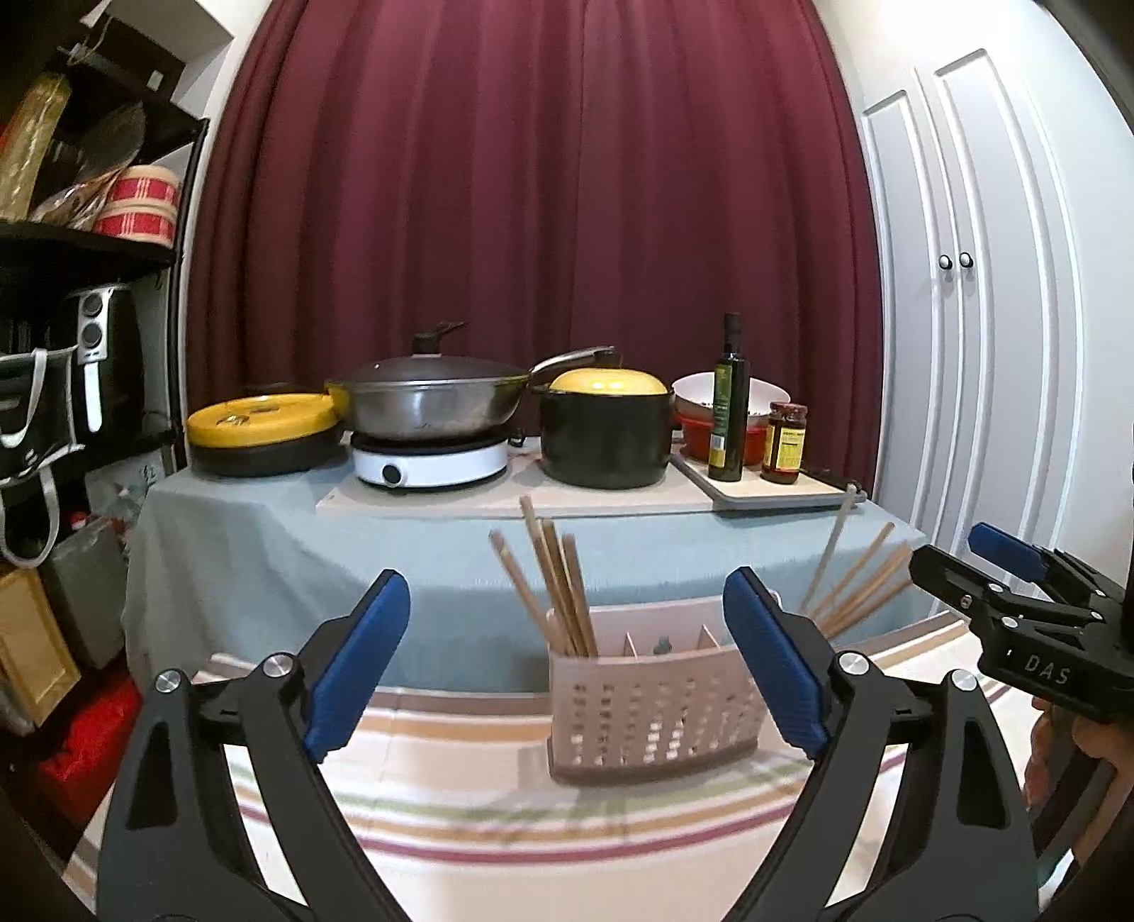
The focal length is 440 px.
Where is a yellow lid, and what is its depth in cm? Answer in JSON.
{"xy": [620, 382], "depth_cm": 63.3}
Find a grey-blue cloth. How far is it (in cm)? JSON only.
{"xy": [238, 568], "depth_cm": 46.4}
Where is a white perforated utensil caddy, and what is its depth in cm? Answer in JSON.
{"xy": [643, 715], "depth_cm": 26.6}
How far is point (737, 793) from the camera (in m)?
0.260
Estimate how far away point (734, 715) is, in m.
0.280
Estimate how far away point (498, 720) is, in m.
0.357
